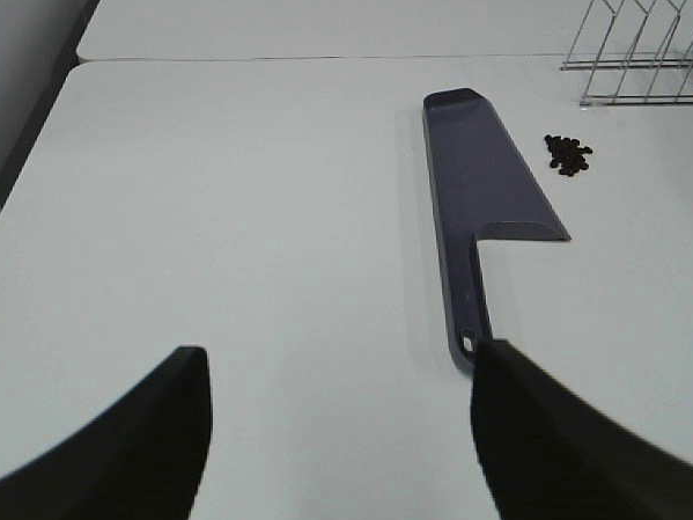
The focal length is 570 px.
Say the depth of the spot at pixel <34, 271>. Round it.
43 centimeters
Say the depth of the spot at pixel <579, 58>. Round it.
62 centimeters
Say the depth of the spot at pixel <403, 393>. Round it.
37 centimeters
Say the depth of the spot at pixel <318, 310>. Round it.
41 centimeters
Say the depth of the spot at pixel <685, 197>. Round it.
49 centimeters
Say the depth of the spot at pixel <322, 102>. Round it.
57 centimeters
